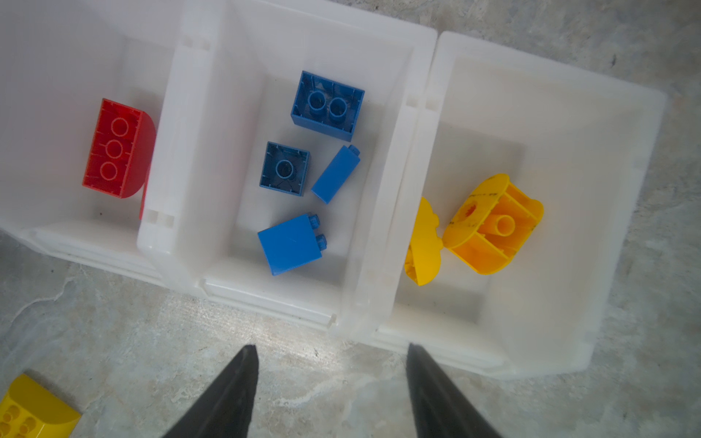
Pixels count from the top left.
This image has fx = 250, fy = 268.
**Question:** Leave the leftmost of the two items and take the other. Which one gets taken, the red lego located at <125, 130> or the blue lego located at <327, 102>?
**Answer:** the blue lego

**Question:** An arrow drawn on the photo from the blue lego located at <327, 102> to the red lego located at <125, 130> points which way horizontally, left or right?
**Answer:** left

